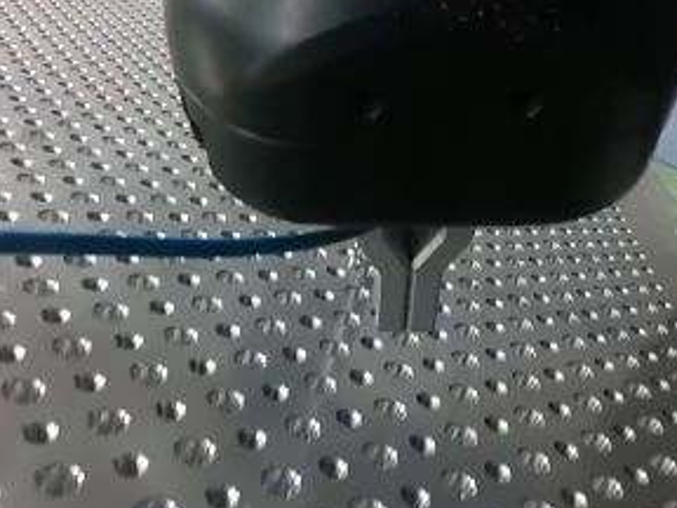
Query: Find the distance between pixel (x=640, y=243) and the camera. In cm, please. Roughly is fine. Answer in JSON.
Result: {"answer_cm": 39}
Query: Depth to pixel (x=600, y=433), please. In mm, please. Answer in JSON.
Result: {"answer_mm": 207}
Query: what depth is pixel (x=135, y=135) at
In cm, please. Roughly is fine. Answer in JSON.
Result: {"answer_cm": 32}
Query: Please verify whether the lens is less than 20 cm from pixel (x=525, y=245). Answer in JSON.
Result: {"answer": false}
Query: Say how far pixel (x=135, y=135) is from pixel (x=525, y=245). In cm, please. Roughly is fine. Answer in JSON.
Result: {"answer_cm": 19}
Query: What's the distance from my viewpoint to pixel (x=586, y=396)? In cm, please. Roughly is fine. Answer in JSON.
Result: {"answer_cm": 22}
